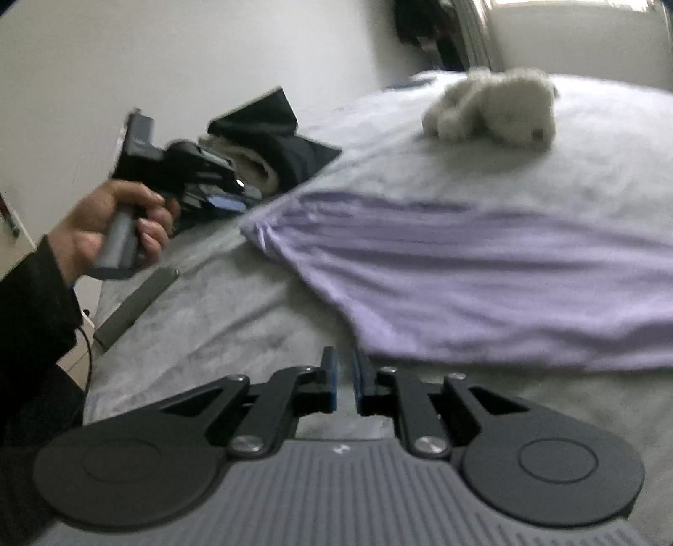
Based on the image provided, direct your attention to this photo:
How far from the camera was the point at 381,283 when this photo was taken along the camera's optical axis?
24.3 centimetres

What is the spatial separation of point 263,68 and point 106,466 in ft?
6.25

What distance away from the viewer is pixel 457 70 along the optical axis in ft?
6.43

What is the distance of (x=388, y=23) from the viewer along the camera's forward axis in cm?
176.6

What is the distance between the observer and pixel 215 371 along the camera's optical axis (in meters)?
0.23

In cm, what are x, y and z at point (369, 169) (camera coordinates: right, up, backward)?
(4.8, 17.3, -47.3)

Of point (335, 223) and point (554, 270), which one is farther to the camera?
point (335, 223)

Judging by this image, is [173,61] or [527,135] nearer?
[527,135]

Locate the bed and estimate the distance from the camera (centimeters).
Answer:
(219, 328), 27.7 centimeters

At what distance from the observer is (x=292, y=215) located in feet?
1.28

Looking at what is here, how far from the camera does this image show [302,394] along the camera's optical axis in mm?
89

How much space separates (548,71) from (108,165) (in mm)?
2795

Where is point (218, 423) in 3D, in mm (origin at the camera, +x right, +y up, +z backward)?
(-27, -32, -60)

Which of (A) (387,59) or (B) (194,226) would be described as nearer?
(B) (194,226)

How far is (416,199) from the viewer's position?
1.142 feet

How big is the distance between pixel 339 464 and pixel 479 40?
2.61m

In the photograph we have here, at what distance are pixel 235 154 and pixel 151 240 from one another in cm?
30.5

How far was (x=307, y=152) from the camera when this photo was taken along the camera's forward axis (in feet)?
1.79
